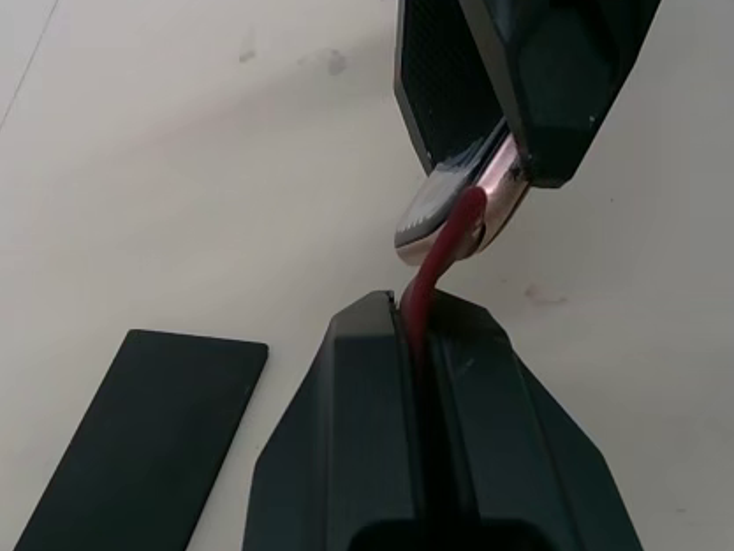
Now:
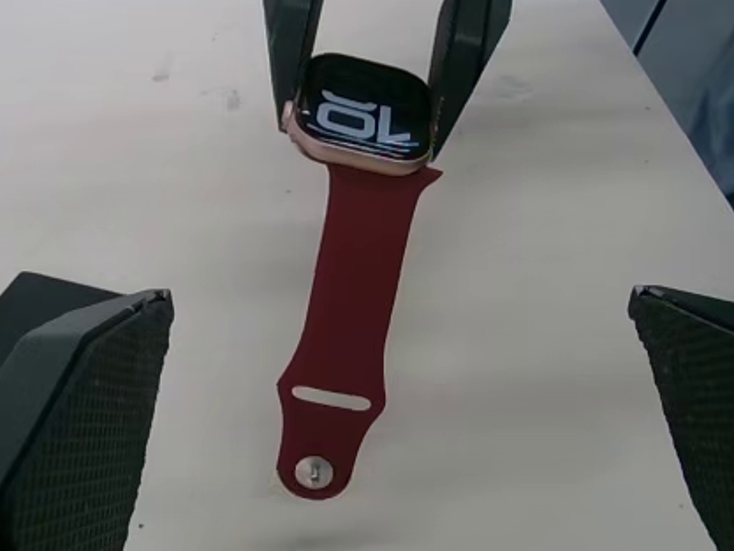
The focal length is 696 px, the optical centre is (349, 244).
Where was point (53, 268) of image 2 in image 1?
[163, 322]
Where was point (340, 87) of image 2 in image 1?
moved
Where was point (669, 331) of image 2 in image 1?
on the gripper
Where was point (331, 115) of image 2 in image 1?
moved
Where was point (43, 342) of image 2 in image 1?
on the gripper
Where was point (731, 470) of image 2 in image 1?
on the gripper
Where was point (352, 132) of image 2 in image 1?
moved
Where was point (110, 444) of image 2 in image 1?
on the gripper
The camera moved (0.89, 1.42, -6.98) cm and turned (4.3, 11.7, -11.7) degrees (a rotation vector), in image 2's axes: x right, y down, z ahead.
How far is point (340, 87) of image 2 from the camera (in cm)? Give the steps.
Same point in image 1: it moved, so can't triangulate
Depth by eye ≈ 17.7 cm
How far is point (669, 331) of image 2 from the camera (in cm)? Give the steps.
Same point in image 1: it moves with the camera, so can't triangulate
Depth by eye ≈ 9.3 cm
